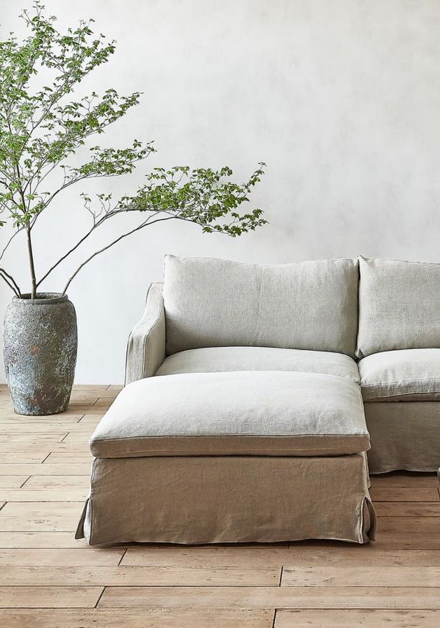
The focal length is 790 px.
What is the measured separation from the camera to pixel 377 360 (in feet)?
10.9

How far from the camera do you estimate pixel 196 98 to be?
4.41m

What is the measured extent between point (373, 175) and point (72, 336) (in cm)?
186

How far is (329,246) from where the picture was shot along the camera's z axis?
14.6 ft

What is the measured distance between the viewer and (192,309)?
12.0 feet

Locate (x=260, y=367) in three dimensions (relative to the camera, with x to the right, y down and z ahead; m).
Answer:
(0.17, 0.22, 3.25)

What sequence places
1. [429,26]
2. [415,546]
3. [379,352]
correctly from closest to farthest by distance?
[415,546]
[379,352]
[429,26]

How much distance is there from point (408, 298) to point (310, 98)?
1412 millimetres

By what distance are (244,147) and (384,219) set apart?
34.8 inches

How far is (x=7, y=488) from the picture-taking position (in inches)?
120

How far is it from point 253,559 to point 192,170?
8.36 ft

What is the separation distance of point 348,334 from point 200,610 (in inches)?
69.8

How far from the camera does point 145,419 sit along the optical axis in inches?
98.6

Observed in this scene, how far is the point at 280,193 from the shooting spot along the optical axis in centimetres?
443

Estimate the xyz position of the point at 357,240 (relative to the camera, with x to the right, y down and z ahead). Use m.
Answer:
(0.78, -0.42, 4.43)

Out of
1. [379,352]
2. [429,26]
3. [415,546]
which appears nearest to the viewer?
[415,546]

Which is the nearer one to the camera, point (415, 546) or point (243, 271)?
point (415, 546)

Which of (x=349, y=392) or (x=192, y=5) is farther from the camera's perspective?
(x=192, y=5)

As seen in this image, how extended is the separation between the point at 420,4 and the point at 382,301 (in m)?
1.75

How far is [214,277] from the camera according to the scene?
371 centimetres

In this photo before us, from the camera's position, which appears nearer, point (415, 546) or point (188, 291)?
point (415, 546)

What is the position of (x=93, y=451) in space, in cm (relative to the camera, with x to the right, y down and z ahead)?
(-39, 43, 248)

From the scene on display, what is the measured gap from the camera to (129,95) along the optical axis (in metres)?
4.44
